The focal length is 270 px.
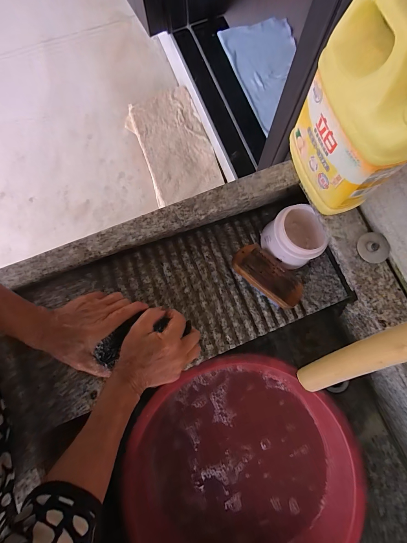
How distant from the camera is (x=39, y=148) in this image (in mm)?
1314

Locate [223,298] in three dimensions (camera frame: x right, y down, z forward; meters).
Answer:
(0.035, 0.047, 0.472)

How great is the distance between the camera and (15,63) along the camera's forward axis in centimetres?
142.9

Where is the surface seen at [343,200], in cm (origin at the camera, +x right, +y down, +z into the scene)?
(18.5, -9.3, 35.8)

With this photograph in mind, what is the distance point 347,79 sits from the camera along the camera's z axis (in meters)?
0.276

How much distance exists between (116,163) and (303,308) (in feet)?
3.652

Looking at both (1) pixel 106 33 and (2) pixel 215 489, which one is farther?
(1) pixel 106 33

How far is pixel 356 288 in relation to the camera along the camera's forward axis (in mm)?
404

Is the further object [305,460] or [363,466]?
[363,466]

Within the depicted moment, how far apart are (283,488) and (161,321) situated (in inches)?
15.50

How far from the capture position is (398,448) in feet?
1.748

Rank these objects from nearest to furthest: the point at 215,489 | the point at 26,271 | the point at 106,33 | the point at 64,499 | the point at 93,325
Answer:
the point at 64,499, the point at 93,325, the point at 26,271, the point at 215,489, the point at 106,33

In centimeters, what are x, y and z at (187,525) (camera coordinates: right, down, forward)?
(-2.8, 42.9, 45.7)

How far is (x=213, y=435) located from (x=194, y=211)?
0.403m

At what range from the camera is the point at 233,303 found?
18.58 inches

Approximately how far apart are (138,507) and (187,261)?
423mm

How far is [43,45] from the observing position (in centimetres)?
148.2

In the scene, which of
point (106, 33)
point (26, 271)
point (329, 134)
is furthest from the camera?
point (106, 33)

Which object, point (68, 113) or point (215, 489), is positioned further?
point (68, 113)

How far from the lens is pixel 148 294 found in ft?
1.494

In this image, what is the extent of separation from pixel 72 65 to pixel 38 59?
170 mm

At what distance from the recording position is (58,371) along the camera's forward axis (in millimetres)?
406

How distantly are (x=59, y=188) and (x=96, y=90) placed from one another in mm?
598
